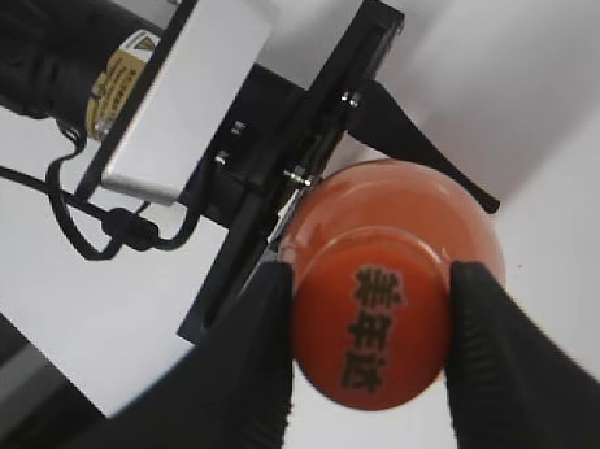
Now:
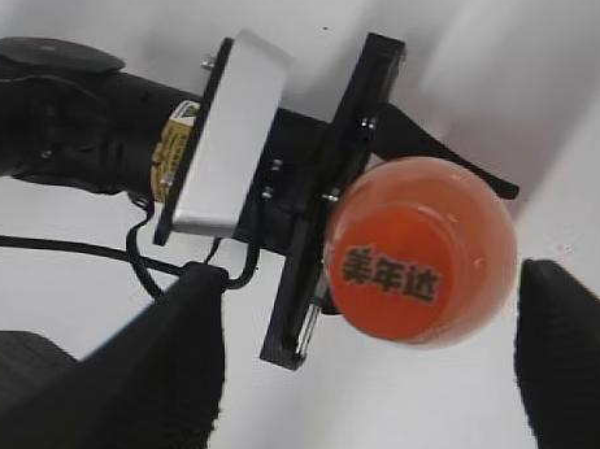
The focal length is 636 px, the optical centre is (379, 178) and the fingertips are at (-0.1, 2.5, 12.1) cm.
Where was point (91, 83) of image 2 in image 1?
out of view
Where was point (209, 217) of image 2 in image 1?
[148, 182]
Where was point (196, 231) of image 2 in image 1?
[129, 193]
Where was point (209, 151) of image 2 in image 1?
[161, 99]
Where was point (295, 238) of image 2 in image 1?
[243, 212]
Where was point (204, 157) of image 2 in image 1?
[154, 106]
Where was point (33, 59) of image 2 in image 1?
out of view
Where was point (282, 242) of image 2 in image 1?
[228, 213]
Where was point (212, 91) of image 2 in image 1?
[174, 34]
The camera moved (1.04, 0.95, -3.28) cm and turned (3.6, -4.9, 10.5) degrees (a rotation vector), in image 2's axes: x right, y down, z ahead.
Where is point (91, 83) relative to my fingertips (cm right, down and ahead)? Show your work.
In image 1: out of view, so can't triangulate
Depth ≈ 28.8 cm
Right of the camera = (x - centre x) * depth / focal length = (91 - 379) * 28.8 / 636 = -13.0 cm
Down from the camera = (y - centre y) * depth / focal length = (83 - 178) * 28.8 / 636 = -4.3 cm
From the fingertips = (right, down, depth) - fingertips = (-13.0, -4.3, 28.8) - (-0.1, 2.5, 12.1) = (-12.9, -6.8, 16.7) cm
Between the fingers? no
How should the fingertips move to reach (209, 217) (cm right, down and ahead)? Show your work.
In image 1: (148, 182)
Lens distortion: small
With the camera's turn undone = (148, 182) rotated by (-3.6, 4.9, -10.5) degrees = (215, 257)
Disparity in y = 257 - 217 = 40 px
Pixels from centre = 257 - 178 = 79 px
Depth = (focal length * move down - pixels from centre * move ahead) / disparity = (636 * 0.95 - 79 * (-3.28)) / 40 = (604.2 - (-259.12)) / 40 = 863.32 / 40 = 21.6 cm
Right of the camera = (x - centre x) * depth / focal length = (209 - 379) * 21.6 / 636 = -5.8 cm
Down from the camera = (y - centre y) * depth / focal length = (217 - 178) * 21.6 / 636 = 1.3 cm
From the fingertips = (right, down, depth) - fingertips = (-5.8, 1.3, 21.6) - (-0.1, 2.5, 12.1) = (-5.7, -1.2, 9.5) cm
Between the fingers? no
